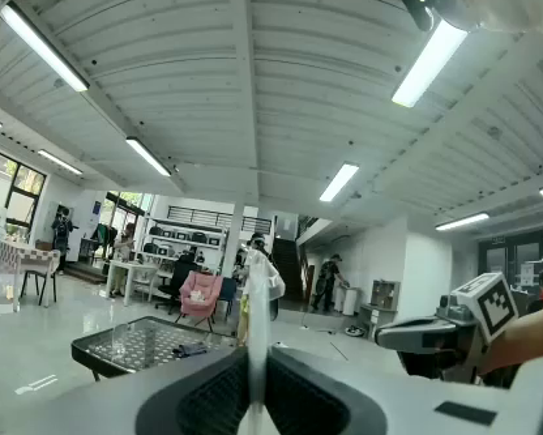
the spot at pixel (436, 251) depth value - 379.1 centimeters
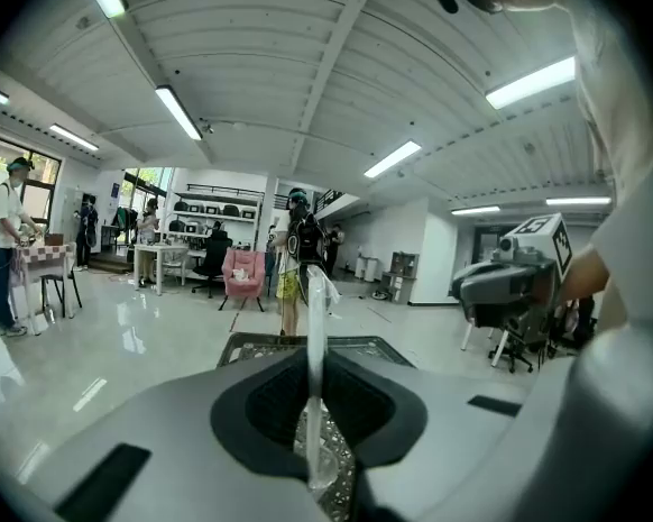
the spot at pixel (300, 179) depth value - 380.8 centimeters
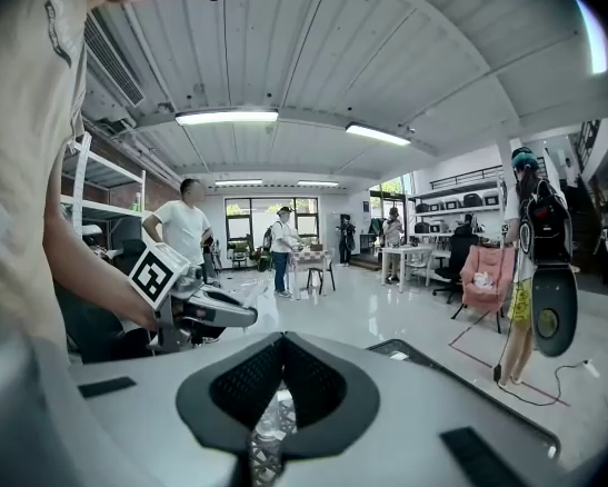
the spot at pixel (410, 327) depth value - 170.9 centimeters
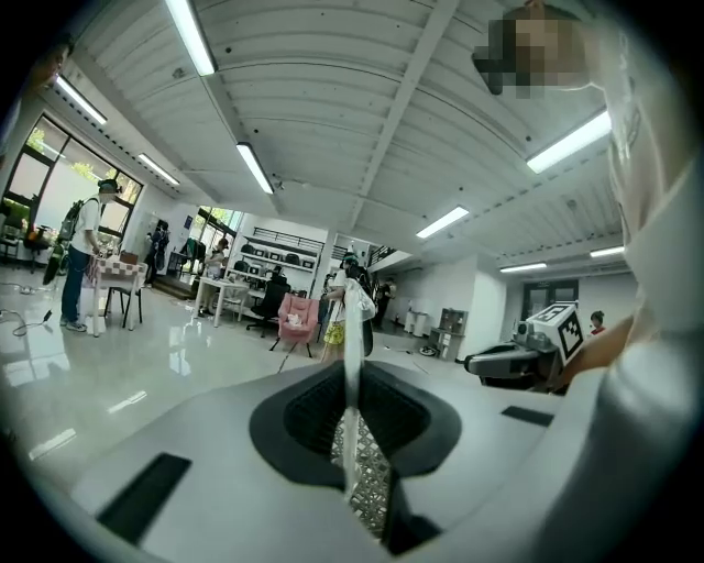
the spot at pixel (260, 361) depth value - 189.6 centimeters
